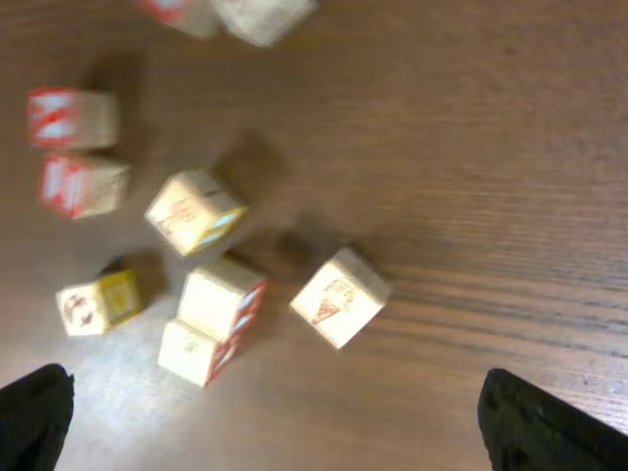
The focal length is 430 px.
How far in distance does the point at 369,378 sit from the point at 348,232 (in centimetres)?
7.7

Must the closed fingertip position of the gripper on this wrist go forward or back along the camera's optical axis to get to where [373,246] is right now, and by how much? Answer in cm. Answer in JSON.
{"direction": "forward", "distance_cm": 11.4}

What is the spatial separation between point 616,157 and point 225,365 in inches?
8.25

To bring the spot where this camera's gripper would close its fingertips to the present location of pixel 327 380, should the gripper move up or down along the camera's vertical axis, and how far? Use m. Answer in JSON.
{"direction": "down", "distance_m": 0.043}

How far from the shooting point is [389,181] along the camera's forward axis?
0.200 m

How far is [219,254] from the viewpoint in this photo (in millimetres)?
235

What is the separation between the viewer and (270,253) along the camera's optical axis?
0.740ft

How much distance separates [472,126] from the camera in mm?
186

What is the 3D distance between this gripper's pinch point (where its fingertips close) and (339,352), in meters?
0.134

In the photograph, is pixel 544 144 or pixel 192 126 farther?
pixel 192 126

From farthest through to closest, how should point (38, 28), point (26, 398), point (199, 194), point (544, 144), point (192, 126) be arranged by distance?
point (38, 28)
point (192, 126)
point (199, 194)
point (544, 144)
point (26, 398)

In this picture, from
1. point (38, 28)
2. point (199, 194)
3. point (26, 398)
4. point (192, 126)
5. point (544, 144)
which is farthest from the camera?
point (38, 28)

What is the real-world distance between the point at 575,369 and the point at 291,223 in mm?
141

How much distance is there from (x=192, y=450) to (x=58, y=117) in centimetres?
21.9

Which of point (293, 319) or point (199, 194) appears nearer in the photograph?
point (199, 194)

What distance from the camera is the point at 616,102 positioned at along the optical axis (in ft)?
0.558

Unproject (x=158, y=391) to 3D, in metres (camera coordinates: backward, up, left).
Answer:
(-0.269, -0.102, 0.102)

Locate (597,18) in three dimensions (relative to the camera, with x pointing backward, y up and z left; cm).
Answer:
(-16.7, 8.1, -10.5)

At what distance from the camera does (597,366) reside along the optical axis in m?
0.189

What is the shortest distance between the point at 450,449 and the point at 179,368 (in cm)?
14.3

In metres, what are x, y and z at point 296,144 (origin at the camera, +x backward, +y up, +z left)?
(-0.211, 0.045, 0.009)

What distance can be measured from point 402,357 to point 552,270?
77 mm

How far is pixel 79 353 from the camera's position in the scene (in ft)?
0.940

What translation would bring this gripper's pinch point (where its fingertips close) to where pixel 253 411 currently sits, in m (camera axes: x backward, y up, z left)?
(-0.154, -0.069, 0.027)

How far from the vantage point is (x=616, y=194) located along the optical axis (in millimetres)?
175

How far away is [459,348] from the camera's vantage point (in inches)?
8.05

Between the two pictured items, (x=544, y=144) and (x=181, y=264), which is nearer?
(x=544, y=144)
